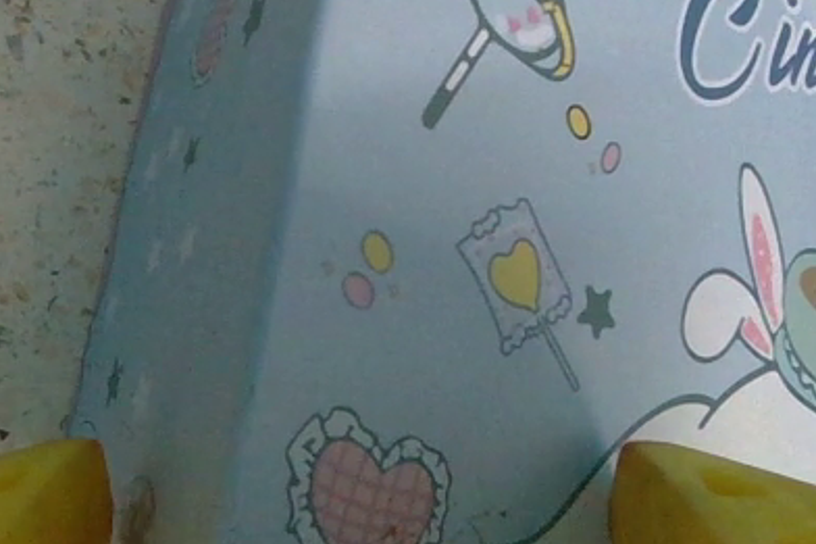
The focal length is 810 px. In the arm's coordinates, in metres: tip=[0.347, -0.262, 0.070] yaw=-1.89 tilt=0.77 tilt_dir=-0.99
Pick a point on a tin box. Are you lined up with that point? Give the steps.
Tin box: at (513, 109)
Going straight down, the gripper lands at: (356, 486)
Offset right in the picture ≈ 0.012 m
Offset up in the picture ≈ 0.042 m
Picture right, in the arm's axes = (cos(yaw), sin(yaw)) = (cos(-1.89), sin(-1.89)) = (-0.314, -0.949)
Picture up, in the arm's axes = (-sin(yaw), cos(yaw)) = (0.949, -0.314)
Move = offset right * picture right + offset up * picture up = 0.012 * (-0.314, -0.949) + 0.042 * (0.949, -0.314) = (0.036, -0.025) m
Target = tip + move = (0.347, -0.262) + (0.036, -0.025) = (0.383, -0.287) m
Distance to move = sqrt(0.036^2 + (-0.025)^2) = 0.044 m
Lined up (within 0.02 m)? 0.044 >= 0.02, so no
